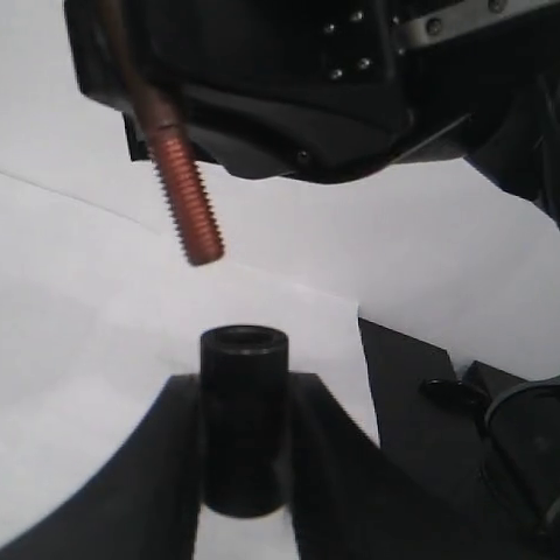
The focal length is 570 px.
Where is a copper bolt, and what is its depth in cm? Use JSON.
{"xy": [188, 198], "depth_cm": 12.9}
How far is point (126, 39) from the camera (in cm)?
12.9
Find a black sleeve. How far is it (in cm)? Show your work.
Position in the image: (245, 385)
Edges: (244, 326), (244, 517)
Span in pixels = 517 − 326 = 191 px
Actual span ≈ 3.5 cm
Depth = focal length × actual span / span in pixels = 570 × 3.5 / 191 = 10.4 cm
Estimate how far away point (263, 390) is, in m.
0.104
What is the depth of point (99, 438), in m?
0.423
